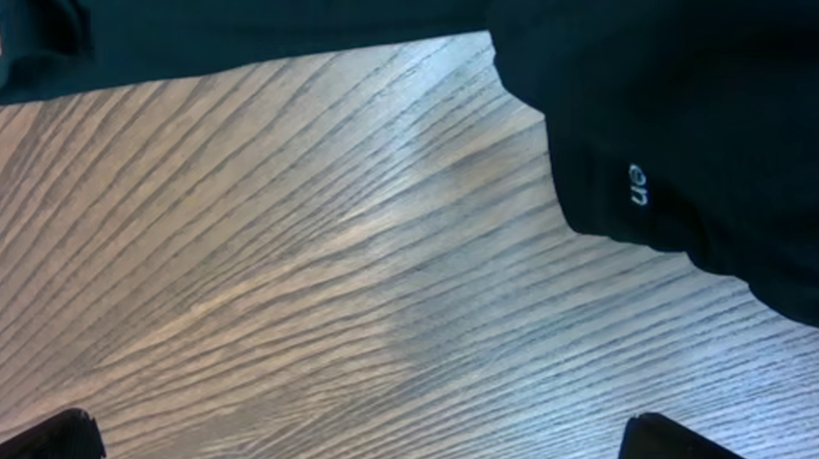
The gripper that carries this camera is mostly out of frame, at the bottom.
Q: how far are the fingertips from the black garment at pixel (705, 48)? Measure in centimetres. ~11.6 centimetres.
